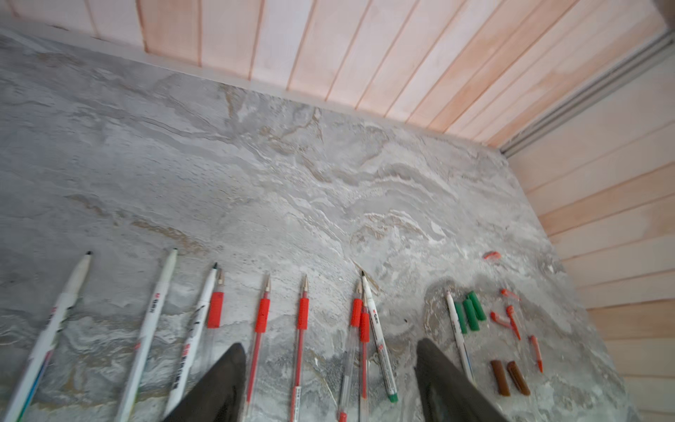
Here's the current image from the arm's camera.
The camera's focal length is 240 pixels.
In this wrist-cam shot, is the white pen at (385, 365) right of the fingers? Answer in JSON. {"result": true}
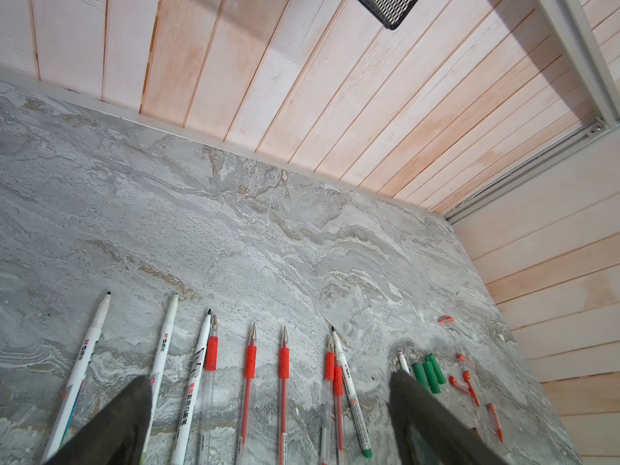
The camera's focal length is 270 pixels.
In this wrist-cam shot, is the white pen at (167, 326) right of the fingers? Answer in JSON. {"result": false}
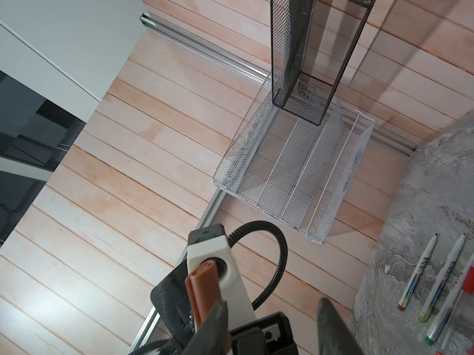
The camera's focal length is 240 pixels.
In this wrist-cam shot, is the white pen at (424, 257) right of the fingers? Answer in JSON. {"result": true}
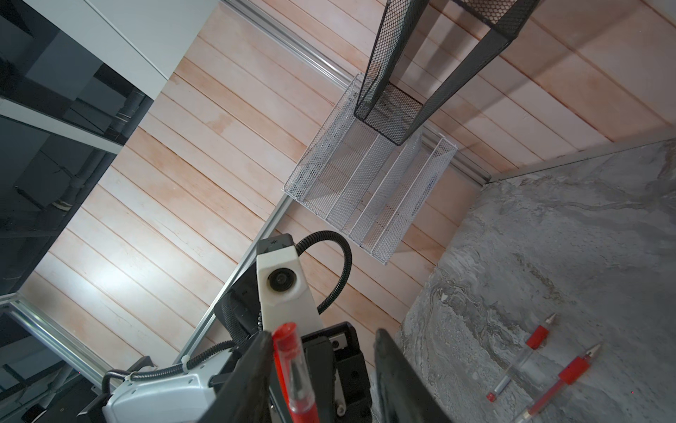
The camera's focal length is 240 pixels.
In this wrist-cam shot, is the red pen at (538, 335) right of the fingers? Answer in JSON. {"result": true}
